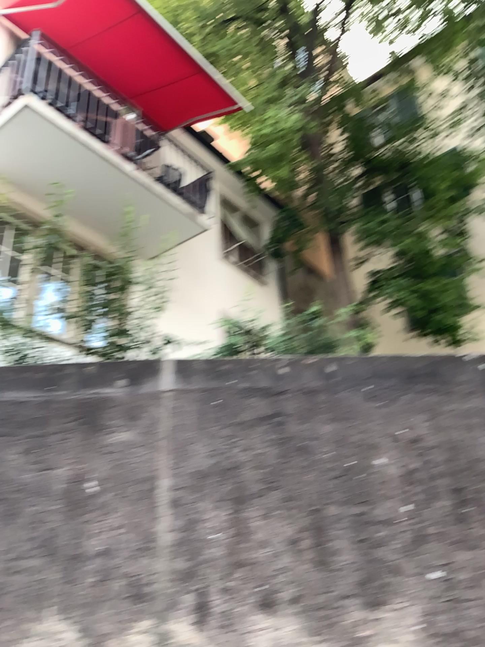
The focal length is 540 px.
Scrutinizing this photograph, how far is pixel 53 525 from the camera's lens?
1994 millimetres

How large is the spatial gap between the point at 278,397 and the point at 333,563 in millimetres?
674

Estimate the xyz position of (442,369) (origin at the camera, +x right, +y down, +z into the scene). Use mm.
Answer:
(885, 210, 2420)

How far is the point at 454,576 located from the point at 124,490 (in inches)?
50.3

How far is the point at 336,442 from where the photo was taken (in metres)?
2.23

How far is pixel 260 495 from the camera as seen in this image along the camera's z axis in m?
2.10

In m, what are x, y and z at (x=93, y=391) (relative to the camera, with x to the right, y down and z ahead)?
(-0.62, 0.29, 2.25)

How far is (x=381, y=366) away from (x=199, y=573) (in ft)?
3.74

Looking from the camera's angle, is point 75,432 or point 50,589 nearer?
point 50,589

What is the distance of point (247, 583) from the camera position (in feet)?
6.35

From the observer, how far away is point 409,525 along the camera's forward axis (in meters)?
2.09

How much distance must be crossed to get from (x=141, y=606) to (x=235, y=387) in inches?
34.9

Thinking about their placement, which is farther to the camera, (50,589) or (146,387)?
(146,387)

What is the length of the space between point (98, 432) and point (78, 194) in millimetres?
3292

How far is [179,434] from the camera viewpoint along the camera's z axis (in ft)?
7.18

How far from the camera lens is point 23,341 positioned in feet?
14.4

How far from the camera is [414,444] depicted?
2.26 metres

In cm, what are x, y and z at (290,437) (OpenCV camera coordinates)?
(19, 47, 223)

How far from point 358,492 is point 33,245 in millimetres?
3741

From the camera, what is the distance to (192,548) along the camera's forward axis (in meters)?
1.98
